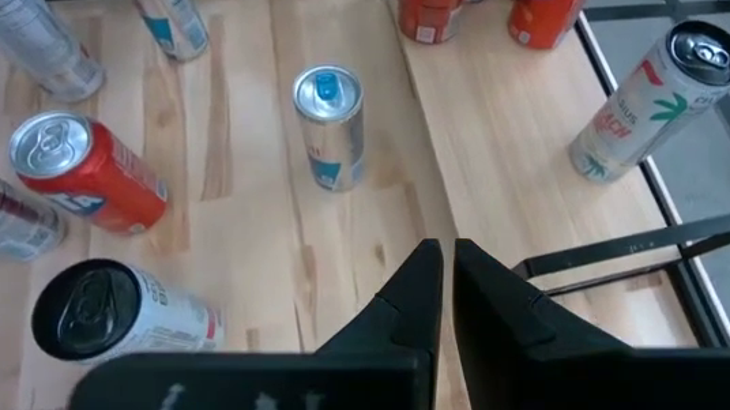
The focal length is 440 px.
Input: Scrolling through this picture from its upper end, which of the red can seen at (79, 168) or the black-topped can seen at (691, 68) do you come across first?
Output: the black-topped can
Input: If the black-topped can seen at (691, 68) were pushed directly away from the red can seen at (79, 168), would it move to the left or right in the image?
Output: right
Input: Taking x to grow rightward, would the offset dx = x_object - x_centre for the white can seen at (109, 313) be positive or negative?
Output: negative
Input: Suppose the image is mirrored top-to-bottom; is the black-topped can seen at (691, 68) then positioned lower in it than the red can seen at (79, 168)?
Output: yes
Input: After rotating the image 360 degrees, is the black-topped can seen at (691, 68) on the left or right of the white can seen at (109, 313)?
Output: right
